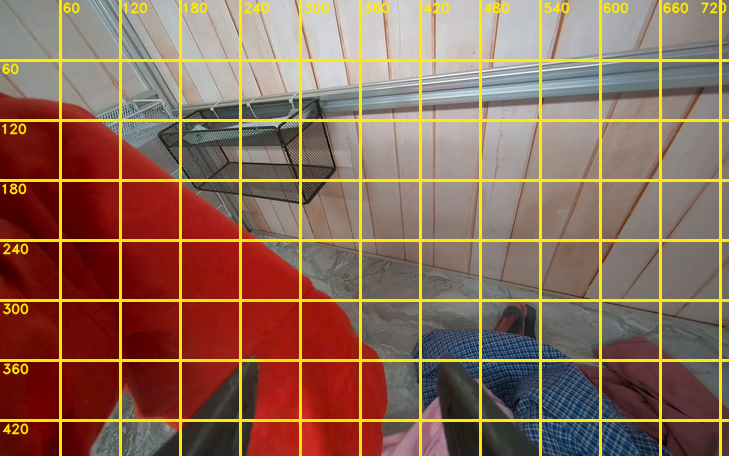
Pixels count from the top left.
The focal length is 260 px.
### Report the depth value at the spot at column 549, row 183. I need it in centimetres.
about 39.8 centimetres

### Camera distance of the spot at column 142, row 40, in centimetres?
about 56.5 centimetres

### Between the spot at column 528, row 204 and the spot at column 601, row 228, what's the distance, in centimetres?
about 10.7 centimetres

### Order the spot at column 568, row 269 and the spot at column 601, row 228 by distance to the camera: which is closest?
the spot at column 601, row 228

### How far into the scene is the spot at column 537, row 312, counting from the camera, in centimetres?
about 47.1 centimetres

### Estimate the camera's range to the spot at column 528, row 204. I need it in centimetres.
about 43.3 centimetres

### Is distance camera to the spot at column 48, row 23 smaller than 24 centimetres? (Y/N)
N

